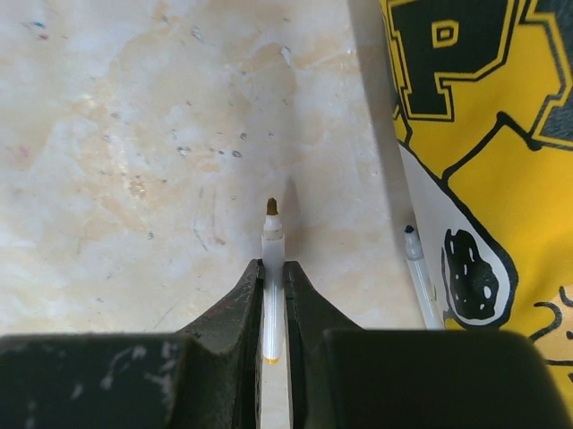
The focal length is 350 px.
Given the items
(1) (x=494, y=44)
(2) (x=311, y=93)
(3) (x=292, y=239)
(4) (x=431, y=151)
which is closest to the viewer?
(1) (x=494, y=44)

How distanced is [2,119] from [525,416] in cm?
17.1

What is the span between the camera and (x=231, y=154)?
13.3cm

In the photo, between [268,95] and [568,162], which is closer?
[568,162]

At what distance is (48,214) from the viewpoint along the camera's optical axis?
5.86 inches

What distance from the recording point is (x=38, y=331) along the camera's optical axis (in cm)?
18.3

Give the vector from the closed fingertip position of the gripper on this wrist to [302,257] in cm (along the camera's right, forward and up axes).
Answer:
(1.1, 0.5, 0.2)

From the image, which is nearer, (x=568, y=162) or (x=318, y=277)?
(x=568, y=162)

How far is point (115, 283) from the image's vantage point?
0.544 feet

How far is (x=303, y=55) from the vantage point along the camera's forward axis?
116 millimetres

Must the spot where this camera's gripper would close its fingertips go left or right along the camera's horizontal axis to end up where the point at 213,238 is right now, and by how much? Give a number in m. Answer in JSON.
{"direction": "left", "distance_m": 0.028}

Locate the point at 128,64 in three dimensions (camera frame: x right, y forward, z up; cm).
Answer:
(-5.4, 11.9, 5.2)

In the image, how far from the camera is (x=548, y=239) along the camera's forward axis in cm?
8.5

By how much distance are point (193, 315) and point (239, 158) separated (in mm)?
86

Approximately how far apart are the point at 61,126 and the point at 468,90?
0.136 m

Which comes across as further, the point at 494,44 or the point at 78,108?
the point at 78,108

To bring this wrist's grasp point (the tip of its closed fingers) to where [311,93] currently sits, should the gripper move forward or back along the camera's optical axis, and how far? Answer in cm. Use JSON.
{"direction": "back", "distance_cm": 2.8}

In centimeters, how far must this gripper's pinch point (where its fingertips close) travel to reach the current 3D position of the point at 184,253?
4.2

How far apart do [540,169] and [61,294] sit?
0.197 m

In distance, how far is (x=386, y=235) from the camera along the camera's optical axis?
0.147 metres

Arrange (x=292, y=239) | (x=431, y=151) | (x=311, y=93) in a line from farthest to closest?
(x=292, y=239)
(x=311, y=93)
(x=431, y=151)

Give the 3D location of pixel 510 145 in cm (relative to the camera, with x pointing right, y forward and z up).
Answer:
(5.0, 7.7, 1.6)

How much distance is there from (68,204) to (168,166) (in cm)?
4.9

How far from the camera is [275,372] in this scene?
191 millimetres

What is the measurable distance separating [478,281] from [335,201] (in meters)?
0.061

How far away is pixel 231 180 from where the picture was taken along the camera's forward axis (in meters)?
0.138

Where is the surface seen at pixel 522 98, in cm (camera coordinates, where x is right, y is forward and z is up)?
(4.9, 7.2, 2.5)
